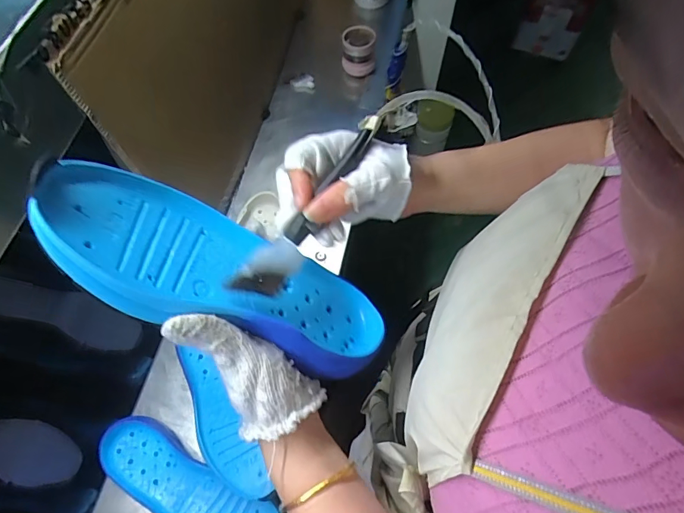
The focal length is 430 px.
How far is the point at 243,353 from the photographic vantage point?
0.29 metres

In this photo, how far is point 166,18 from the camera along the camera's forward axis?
39.54 inches

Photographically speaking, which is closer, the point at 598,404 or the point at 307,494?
the point at 598,404

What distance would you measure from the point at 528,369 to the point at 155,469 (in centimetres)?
52.3

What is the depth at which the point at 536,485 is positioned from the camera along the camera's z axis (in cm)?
19.1

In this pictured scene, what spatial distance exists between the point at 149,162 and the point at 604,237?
1.62 meters

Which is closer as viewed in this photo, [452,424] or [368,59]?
[452,424]

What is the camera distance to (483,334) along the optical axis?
0.25 meters

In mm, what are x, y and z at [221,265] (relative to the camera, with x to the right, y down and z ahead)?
(-89, 7, 319)

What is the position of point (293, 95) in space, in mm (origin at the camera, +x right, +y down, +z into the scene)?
(-99, -327, 883)

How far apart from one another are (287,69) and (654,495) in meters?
1.24

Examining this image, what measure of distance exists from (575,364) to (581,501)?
60mm

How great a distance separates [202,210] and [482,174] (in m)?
0.23

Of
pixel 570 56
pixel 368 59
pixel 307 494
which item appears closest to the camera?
pixel 307 494

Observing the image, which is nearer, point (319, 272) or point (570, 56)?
point (319, 272)

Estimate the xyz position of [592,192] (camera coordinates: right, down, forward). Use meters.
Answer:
(0.151, -0.039, 0.262)

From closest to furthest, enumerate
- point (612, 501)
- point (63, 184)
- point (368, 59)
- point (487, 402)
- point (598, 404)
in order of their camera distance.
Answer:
point (612, 501) < point (598, 404) < point (487, 402) < point (63, 184) < point (368, 59)

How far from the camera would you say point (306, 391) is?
0.32 m

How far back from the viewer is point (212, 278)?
30.9 cm

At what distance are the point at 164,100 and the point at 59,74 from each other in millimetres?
1075

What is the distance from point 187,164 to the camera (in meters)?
1.63

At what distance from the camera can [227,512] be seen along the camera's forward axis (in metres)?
0.55

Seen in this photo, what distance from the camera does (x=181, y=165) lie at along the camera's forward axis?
1632 mm
